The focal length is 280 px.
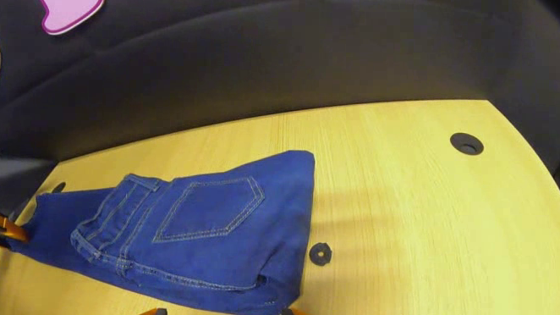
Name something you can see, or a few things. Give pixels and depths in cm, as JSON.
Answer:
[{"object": "back pocket", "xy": [211, 208], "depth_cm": 30.8}, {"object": "wooden table", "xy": [431, 279], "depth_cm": 22.2}, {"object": "black cloth wall", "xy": [260, 52], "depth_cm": 39.0}]

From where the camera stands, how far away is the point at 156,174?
45.4cm

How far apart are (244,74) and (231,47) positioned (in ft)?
0.19

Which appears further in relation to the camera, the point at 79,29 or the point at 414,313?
the point at 79,29

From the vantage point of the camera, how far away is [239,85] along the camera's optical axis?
0.44 m

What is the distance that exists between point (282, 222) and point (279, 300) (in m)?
0.09

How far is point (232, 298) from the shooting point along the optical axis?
22.4cm

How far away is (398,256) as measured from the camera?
0.25m

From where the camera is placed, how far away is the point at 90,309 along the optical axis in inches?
9.57

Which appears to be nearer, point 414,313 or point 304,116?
point 414,313

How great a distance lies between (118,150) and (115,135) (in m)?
0.06

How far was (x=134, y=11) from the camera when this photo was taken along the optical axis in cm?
30.1

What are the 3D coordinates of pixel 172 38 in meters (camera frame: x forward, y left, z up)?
(0.352, 0.146, 0.211)

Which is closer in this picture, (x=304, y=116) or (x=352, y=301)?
(x=352, y=301)

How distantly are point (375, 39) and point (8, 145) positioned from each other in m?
0.90

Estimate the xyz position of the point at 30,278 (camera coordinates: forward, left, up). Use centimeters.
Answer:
(29.7, 46.1, -24.5)

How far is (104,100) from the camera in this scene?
0.43 metres

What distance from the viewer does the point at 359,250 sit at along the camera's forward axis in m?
0.27
